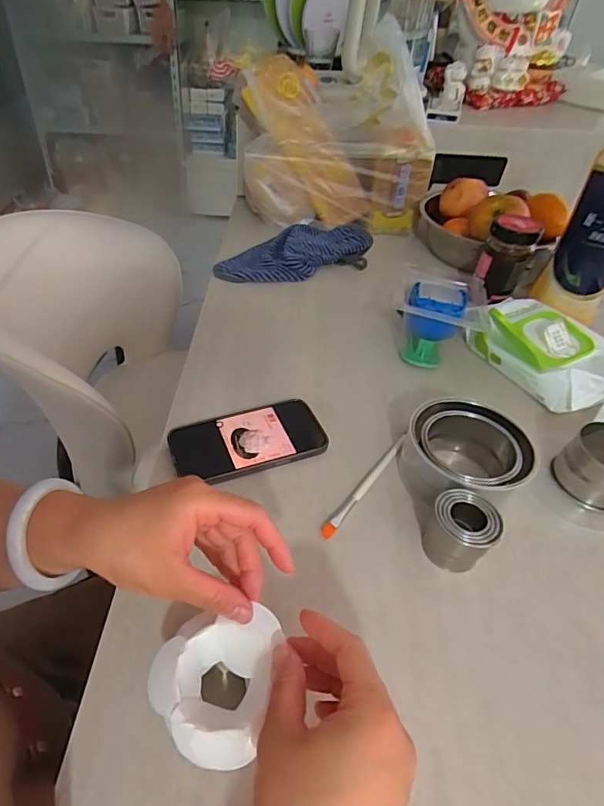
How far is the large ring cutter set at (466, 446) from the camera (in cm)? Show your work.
Opposite edges: (397, 454), (536, 454)
Real span across the view ≈ 13.5 cm
Apparent span = 536 - 397 = 139 px
Focal length ≈ 480 px
Depth = focal length × real span / apparent span = 480 × 13.5 / 139 = 46.6 cm
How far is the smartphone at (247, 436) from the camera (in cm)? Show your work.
Opposite edges: (171, 461), (320, 425)
Real span across the view ≈ 16.2 cm
Apparent span = √((320 - 171)² + (461 - 425)²) = 153 px
Depth = focal length × real span / apparent span = 480 × 16.2 / 153 = 50.8 cm
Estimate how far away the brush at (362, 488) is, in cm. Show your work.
Opposite edges: (402, 436), (322, 536)
Real span across the view ≈ 12.6 cm
Apparent span = √((402 - 322)² + (536 - 436)²) = 128 px
Depth = focal length × real span / apparent span = 480 × 12.6 / 128 = 47.2 cm
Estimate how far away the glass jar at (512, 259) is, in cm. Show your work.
Opposite edges: (521, 215), (488, 303)
Real span across the view ≈ 13.5 cm
Apparent span = √((521 - 488)² + (303 - 215)²) = 94 px
Depth = focal length × real span / apparent span = 480 × 13.5 / 94 = 68.9 cm
